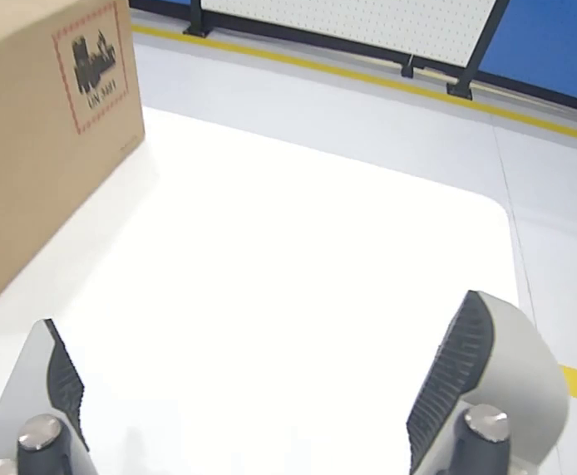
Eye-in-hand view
> i need the depth for the spot at (140, 8)
(Unit: centimetres)
The spot at (140, 8) is at a depth of 235 cm.
> i need the depth for the spot at (397, 319)
(Unit: centimetres)
The spot at (397, 319) is at a depth of 35 cm.
> i need the depth for the spot at (562, 286)
(Unit: centimetres)
The spot at (562, 286) is at a depth of 131 cm.
> i need the depth for the spot at (306, 47)
(Unit: centimetres)
The spot at (306, 47) is at a depth of 236 cm.
> i need the depth for the spot at (384, 14)
(Unit: centimetres)
The spot at (384, 14) is at a depth of 214 cm.
> i need the depth for the spot at (170, 443)
(Unit: centimetres)
The spot at (170, 443) is at a depth of 26 cm.
> Quick one: depth of the spot at (411, 11), in centimetres?
The distance between the camera and the spot at (411, 11) comes out to 211 cm.
> Can you estimate how far the spot at (306, 47) is from the spot at (397, 319), in centimetres?
The distance from the spot at (397, 319) to the spot at (306, 47) is 229 cm.
